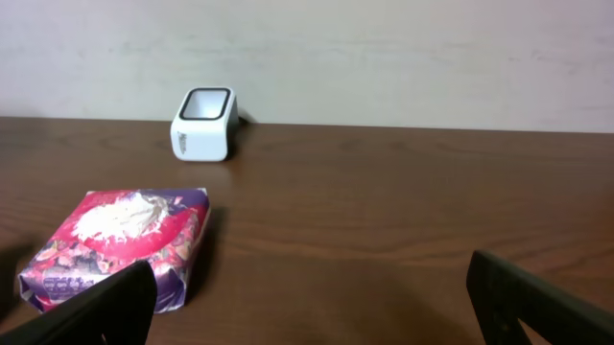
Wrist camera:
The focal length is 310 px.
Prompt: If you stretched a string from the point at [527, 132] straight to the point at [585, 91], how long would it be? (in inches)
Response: about 4.2 in

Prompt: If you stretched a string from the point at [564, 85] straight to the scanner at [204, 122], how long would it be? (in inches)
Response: about 23.8 in

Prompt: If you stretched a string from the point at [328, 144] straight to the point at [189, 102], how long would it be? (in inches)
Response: about 9.5 in

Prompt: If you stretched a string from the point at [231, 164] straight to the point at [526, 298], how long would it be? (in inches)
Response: about 17.7 in

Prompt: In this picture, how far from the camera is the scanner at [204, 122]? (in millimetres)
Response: about 470 mm

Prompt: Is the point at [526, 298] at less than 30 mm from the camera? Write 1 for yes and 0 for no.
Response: 0

